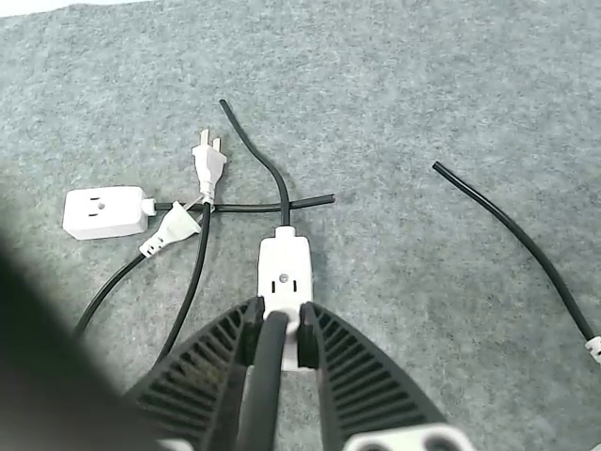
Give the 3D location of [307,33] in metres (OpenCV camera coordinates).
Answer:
(-0.002, -0.152, 0.336)

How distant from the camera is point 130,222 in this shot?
272mm

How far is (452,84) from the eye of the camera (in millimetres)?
292

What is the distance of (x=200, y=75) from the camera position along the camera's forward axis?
339 millimetres

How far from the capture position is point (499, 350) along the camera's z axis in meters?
0.222

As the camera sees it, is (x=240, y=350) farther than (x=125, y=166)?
No

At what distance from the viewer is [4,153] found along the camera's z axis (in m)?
0.340

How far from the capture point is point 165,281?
0.885ft

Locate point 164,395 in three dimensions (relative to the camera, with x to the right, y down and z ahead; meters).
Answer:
(-0.029, 0.033, 0.084)

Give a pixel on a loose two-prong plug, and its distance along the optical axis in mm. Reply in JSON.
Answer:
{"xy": [208, 162], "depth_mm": 282}

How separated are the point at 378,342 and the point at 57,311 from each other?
0.205 meters

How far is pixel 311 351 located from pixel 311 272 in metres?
0.126

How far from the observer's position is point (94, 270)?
0.282 m

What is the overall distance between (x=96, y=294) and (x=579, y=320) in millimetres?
282

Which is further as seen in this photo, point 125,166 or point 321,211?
point 125,166

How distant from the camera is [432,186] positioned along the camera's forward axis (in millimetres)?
264

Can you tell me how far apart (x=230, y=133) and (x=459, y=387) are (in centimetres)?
22.1

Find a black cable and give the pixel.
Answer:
(263, 385)

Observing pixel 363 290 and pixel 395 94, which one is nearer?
pixel 363 290
